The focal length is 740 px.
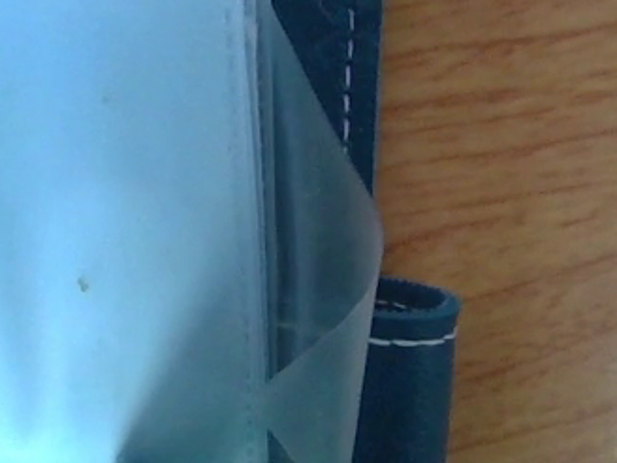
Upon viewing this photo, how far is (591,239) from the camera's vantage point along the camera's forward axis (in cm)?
8.6

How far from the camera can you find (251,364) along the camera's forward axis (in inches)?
3.18

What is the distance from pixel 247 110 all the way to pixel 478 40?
28 mm

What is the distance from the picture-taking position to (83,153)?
7.8 centimetres

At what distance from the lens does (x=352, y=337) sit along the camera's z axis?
3.15 inches

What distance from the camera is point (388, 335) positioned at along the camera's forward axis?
3.16 inches

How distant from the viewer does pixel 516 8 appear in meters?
0.081

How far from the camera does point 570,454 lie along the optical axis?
0.092 metres

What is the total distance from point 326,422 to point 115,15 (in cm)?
4.9

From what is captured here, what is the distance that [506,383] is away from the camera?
0.299 ft

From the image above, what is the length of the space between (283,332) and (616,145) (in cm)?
4.1

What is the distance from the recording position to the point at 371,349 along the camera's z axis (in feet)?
0.265

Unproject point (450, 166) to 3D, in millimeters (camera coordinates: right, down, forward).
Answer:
(16, -7, 86)

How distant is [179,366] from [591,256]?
0.048 meters

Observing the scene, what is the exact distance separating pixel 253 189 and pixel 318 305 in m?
0.015

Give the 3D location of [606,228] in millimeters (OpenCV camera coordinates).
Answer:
(33, 0, 85)

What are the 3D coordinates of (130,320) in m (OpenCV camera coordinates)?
(-0.020, 0.010, 0.083)
